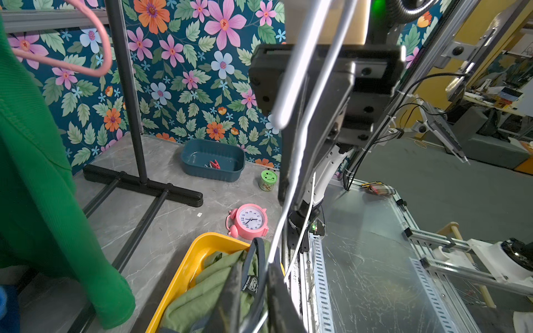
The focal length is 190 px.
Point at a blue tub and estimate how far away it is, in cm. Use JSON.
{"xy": [200, 151], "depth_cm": 85.0}
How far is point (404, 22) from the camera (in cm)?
18.3
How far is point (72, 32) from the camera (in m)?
0.530
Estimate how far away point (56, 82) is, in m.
0.531
